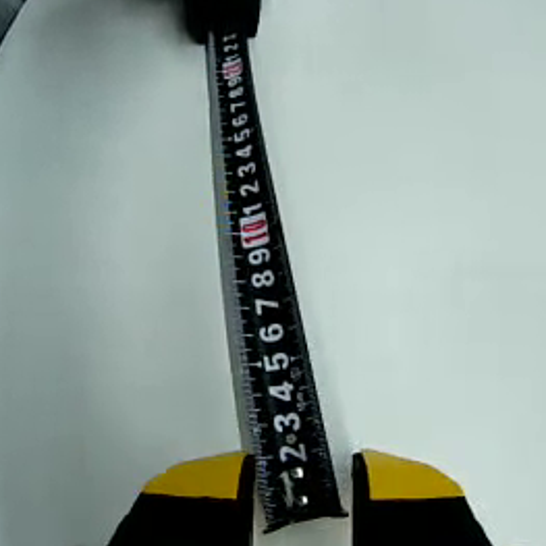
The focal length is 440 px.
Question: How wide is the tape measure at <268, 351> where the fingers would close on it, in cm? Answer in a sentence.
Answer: The physical width of the tape measure at <268, 351> comes out to 2.5 centimetres.

